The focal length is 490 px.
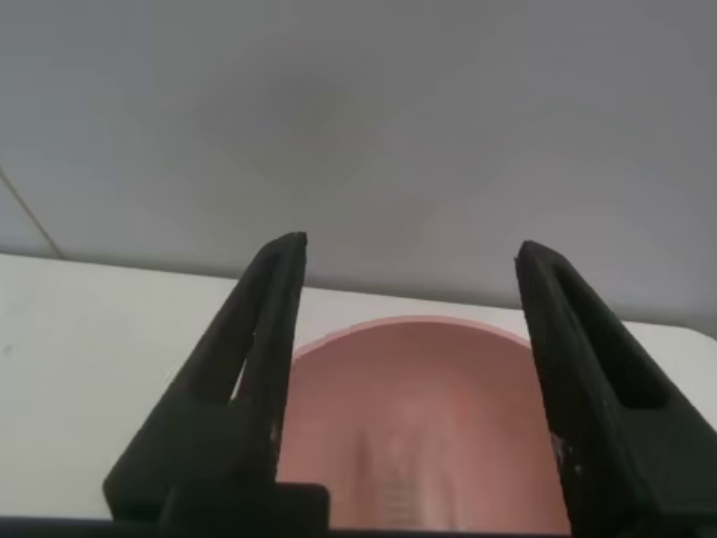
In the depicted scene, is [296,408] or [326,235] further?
[326,235]

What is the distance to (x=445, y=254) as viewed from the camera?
24.7cm

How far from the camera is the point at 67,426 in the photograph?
0.728 feet

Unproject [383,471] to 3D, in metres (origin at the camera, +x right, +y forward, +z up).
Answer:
(0.010, 0.192, -0.081)

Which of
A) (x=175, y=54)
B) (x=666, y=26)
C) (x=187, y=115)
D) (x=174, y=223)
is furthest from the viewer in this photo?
(x=174, y=223)

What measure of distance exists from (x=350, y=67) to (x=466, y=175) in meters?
0.067

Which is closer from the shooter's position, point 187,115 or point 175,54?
point 175,54

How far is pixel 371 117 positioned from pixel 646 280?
0.169m

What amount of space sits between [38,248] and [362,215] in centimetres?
19.3

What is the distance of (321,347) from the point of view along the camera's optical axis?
174 millimetres

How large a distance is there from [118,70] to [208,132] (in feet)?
0.124

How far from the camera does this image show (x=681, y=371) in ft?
0.819

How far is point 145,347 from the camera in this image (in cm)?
24.7

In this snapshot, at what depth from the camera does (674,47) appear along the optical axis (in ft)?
0.505

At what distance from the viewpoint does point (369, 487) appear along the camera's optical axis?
0.189 meters

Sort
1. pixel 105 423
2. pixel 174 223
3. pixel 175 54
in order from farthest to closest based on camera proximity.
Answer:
pixel 174 223
pixel 105 423
pixel 175 54

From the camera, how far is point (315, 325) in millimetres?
257

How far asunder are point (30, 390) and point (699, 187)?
12.38 inches

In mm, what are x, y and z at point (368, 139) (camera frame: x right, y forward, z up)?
(4, 196, 52)

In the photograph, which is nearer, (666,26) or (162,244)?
(666,26)

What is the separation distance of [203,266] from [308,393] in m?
0.130

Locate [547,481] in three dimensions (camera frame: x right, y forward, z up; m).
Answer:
(0.071, 0.179, -0.080)

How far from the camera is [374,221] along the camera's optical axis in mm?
233
